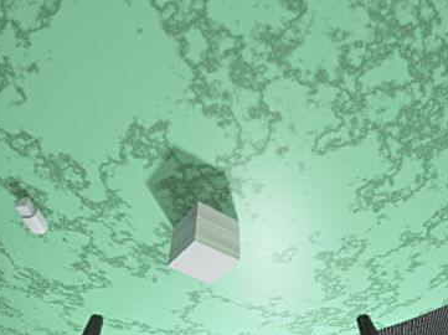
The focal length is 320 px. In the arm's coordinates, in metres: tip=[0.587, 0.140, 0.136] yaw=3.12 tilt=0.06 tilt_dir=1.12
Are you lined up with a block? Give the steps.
Block: pixel (205, 243)
Going straight down, the gripper lands at: (230, 127)
Error right in the image: about -0.016 m
Error up in the image: about -0.083 m
Image right, in the arm's axes = (cos(yaw), sin(yaw)) = (cos(3.12), sin(3.12)) = (-1.000, 0.022)
Image up, in the arm's axes = (-sin(yaw), cos(yaw)) = (-0.022, -1.000)
Move = error right * image right + error up * image up = -0.016 * (-1.000, 0.022) + (-0.083) * (-0.022, -1.000) = (0.018, 0.083) m
Target = tip + move = (0.587, 0.140) + (0.018, 0.083) = (0.605, 0.223) m
Length of the move = sqrt(0.018^2 + 0.083^2) = 0.085 m
Lined up (within 0.02 m)? 0.085 >= 0.02, so no
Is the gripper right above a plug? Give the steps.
Plug: pixel (31, 216)
Going straight down, the gripper lands at: (230, 127)
Error right in the image: about -0.194 m
Error up in the image: about -0.095 m
Image right, in the arm's axes = (cos(yaw), sin(yaw)) = (cos(3.12), sin(3.12)) = (-1.000, 0.022)
Image up, in the arm's axes = (-sin(yaw), cos(yaw)) = (-0.022, -1.000)
Move = error right * image right + error up * image up = -0.194 * (-1.000, 0.022) + (-0.095) * (-0.022, -1.000) = (0.196, 0.091) m
Target = tip + move = (0.587, 0.140) + (0.196, 0.091) = (0.783, 0.231) m
Length of the move = sqrt(0.196^2 + 0.091^2) = 0.216 m
Lined up (within 0.02 m)? 0.216 >= 0.02, so no
